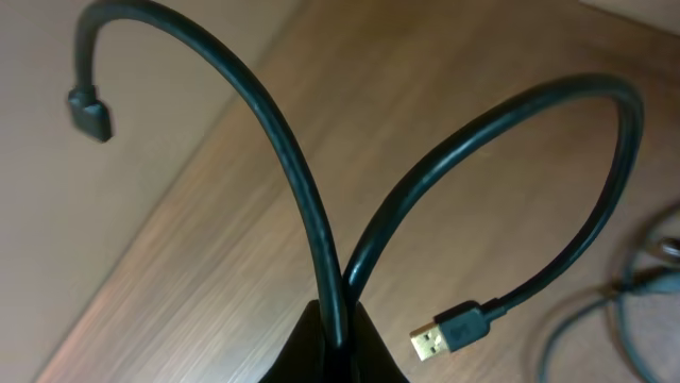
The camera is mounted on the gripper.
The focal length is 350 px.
Compared with the spot at pixel (x=350, y=285), the spot at pixel (x=557, y=52) is farther from the lens by 24.1 centimetres.
Compared with the spot at pixel (x=216, y=29), the spot at pixel (x=98, y=292) is farther from the lens by 7.9 centimetres.
Compared with the spot at pixel (x=52, y=137), the spot at pixel (x=339, y=31) is farther from the lens by 10.2 centimetres.
The spot at pixel (x=447, y=65) lies at roughly 35.7 centimetres from the camera.
As the crow flies, the spot at pixel (x=350, y=285) to the spot at pixel (x=216, y=29) is 36.2 centimetres.
